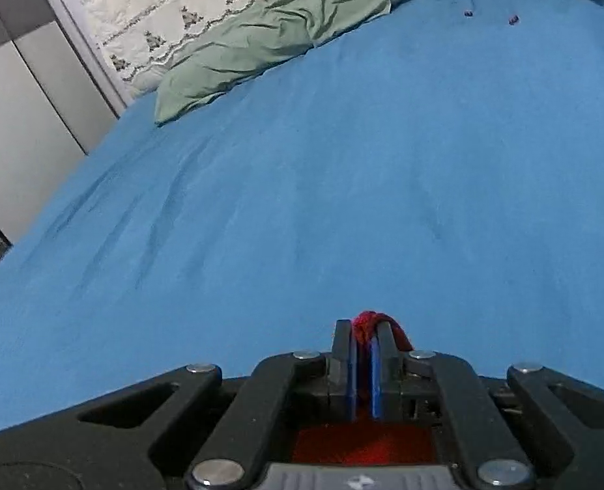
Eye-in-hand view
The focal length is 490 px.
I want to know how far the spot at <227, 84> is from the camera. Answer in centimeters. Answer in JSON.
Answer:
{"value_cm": 101.1}
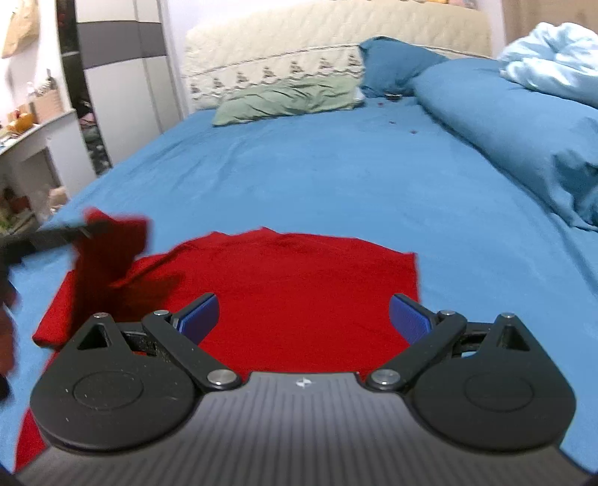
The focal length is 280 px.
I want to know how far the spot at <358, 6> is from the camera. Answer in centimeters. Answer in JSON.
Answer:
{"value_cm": 106.7}
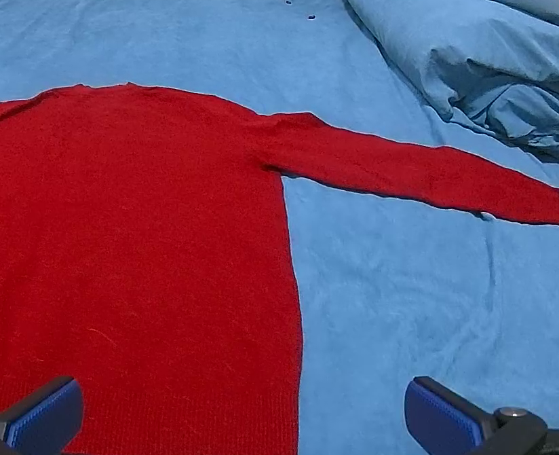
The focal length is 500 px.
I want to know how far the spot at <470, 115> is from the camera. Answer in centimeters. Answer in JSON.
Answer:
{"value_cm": 77.9}
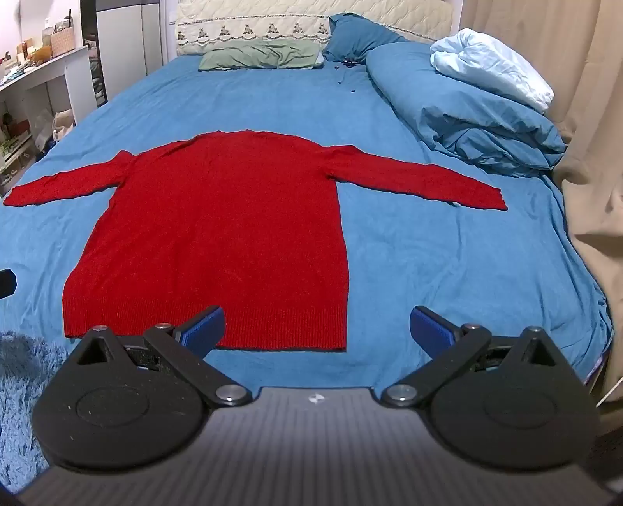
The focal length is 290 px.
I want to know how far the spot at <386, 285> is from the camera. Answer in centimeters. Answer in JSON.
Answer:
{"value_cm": 42.6}
